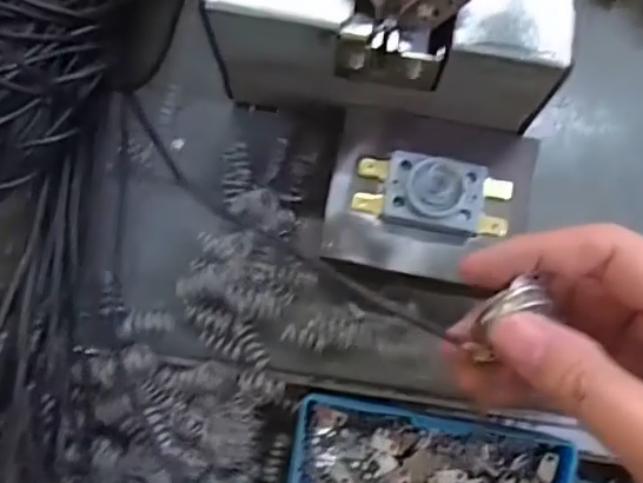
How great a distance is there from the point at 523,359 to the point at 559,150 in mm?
140

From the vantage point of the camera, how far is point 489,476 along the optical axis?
0.950ft

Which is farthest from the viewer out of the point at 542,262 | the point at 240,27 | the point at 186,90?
the point at 186,90

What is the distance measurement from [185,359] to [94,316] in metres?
0.042

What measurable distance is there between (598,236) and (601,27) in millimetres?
162

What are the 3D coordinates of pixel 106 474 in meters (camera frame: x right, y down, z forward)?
(-0.091, 0.099, 0.284)

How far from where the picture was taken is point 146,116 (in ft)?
0.956

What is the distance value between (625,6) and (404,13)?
148 millimetres

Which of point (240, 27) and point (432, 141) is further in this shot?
point (432, 141)

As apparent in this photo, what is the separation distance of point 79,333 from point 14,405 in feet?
0.115

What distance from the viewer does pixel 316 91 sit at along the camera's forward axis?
0.882 feet

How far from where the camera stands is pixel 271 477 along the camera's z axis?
0.292m

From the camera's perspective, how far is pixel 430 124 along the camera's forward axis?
0.907 feet

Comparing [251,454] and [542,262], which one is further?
[251,454]

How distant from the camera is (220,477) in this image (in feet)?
0.953

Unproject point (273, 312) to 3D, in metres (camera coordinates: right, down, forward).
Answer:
(-0.019, 0.028, 0.267)

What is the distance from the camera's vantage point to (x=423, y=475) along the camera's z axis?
29.2 cm

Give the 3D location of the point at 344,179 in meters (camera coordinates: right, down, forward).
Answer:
(0.009, -0.025, 0.272)

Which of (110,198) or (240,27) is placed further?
(110,198)

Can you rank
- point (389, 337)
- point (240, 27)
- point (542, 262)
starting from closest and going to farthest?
1. point (542, 262)
2. point (240, 27)
3. point (389, 337)

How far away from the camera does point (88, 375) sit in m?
0.273

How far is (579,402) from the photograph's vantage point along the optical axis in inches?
7.29

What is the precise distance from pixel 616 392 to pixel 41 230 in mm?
206
